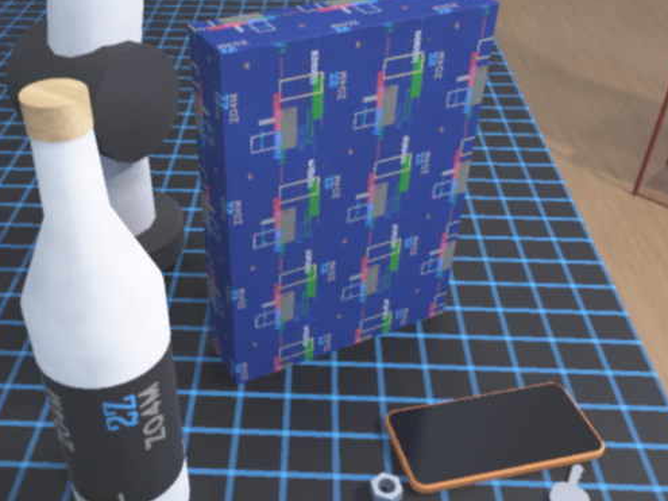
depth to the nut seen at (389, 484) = 52.1 centimetres
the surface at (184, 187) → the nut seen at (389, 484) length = 44.1 centimetres
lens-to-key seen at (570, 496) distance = 52.4 centimetres
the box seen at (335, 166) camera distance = 52.0 centimetres
